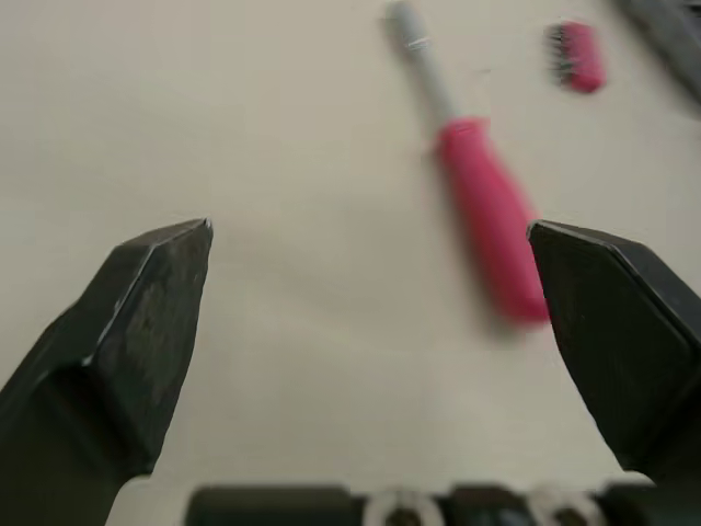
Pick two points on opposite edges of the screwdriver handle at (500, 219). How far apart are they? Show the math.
Actual size ≈ 2.2 cm
Edge pixels: (469, 232), (528, 209)
Apparent size = √((528 − 469)² + (232 − 209)²) = 63 px
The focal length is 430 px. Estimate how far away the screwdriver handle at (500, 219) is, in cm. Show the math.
Depth = focal length × actual size ÷ apparent size = 430 × 2.2 ÷ 63 = 15.0 cm
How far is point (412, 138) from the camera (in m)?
0.183
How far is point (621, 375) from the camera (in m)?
0.066
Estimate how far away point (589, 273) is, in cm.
7.4
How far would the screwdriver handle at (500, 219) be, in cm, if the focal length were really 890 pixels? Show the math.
Depth = focal length × actual size ÷ apparent size = 890 × 2.2 ÷ 63 = 31.1 cm
